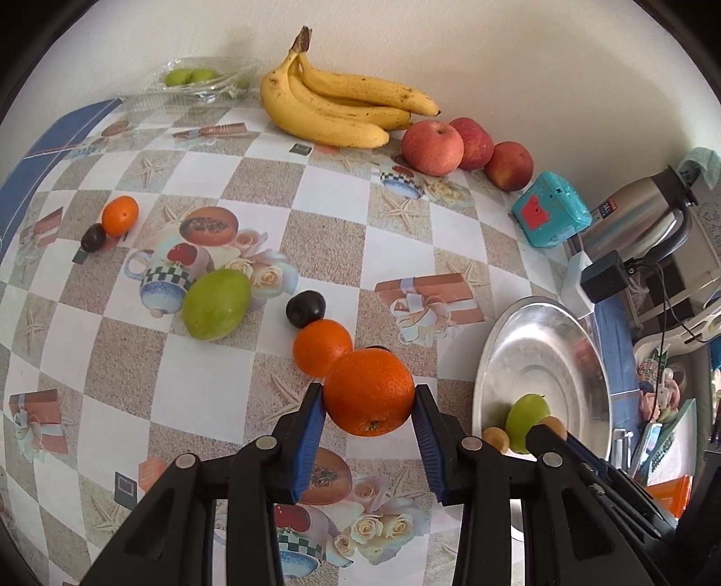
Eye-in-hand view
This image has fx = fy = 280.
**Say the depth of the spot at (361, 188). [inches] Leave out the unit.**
9.8

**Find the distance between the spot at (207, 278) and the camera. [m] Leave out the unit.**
0.146

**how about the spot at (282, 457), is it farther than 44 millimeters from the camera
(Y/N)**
Y

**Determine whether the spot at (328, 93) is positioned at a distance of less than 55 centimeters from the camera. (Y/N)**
Y

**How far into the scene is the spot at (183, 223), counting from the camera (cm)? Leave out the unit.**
18.5

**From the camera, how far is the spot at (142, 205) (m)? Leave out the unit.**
0.177

